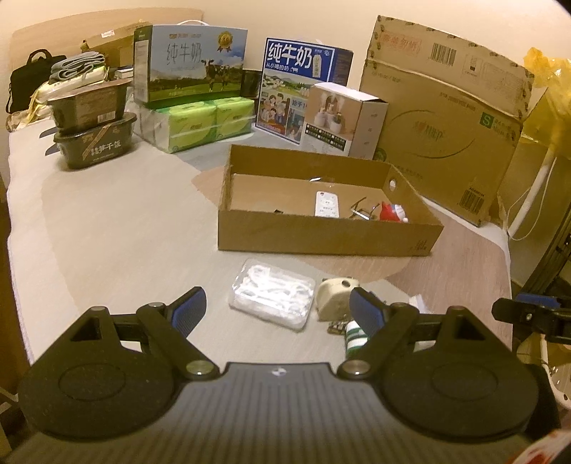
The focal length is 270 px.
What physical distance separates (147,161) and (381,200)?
1.651 ft

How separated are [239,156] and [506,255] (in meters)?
0.62

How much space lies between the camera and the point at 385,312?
9.8 centimetres

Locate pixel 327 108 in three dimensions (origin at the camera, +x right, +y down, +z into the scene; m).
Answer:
(0.101, -0.245, 0.511)

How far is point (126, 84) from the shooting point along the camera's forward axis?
1.470ft

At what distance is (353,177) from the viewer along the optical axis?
53.4 centimetres

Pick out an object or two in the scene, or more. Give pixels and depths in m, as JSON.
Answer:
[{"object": "shallow cardboard tray", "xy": [321, 232], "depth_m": 0.337}, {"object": "white remote", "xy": [327, 204], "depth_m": 0.444}, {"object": "cream plug adapter", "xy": [334, 298], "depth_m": 0.261}, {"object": "small green-and-white bottle", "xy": [355, 337], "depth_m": 0.242}]

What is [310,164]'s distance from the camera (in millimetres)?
508

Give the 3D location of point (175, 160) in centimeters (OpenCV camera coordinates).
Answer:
(-22.2, -14.2, 52.9)

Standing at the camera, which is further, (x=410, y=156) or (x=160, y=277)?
(x=410, y=156)

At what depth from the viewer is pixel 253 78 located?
69.5cm

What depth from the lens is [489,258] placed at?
416mm

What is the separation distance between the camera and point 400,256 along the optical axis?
39.0 cm

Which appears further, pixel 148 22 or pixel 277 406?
pixel 148 22

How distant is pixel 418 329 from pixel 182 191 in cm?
43.1

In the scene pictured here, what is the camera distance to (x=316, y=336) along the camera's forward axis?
0.873ft

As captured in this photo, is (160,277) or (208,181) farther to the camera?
(208,181)

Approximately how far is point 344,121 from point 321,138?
0.07 m
